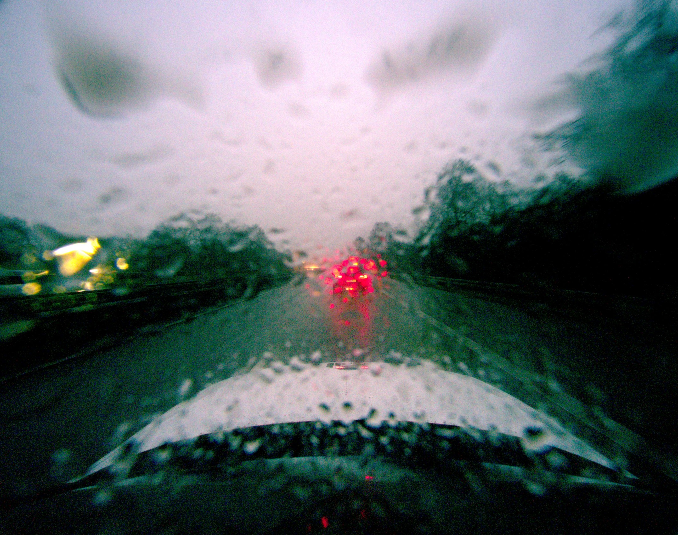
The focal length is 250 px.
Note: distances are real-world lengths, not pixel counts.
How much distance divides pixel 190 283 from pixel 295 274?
35.8 m

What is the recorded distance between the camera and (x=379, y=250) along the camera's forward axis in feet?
157

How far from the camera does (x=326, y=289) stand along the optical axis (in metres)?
11.7

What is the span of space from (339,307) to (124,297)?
760 centimetres

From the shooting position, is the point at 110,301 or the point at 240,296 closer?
the point at 110,301

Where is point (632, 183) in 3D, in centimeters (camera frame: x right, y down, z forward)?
(2064, -581, 1816)

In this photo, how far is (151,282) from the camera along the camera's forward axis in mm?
9162

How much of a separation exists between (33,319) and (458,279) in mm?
24558

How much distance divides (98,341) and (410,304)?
9.13 m

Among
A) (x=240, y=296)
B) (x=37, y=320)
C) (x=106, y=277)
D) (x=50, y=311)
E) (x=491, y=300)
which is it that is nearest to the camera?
(x=50, y=311)

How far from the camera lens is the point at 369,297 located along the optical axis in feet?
38.2

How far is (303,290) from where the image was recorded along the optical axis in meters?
47.7

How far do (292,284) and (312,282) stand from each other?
145 inches

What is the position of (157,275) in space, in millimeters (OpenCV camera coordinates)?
(-6877, 352, 9374)

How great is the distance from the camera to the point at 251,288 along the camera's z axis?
17.2 meters

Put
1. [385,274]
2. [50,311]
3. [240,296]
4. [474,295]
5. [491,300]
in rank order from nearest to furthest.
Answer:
[50,311] < [491,300] < [474,295] < [240,296] < [385,274]

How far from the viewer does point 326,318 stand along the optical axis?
24.8 feet

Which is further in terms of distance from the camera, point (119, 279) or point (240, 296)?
point (240, 296)

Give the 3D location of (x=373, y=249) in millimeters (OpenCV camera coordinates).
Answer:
(5724, -3102, 48094)

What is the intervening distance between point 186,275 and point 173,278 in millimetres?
671

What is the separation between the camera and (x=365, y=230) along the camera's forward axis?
157 ft

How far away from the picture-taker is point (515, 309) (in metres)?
9.36

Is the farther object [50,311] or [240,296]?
[240,296]
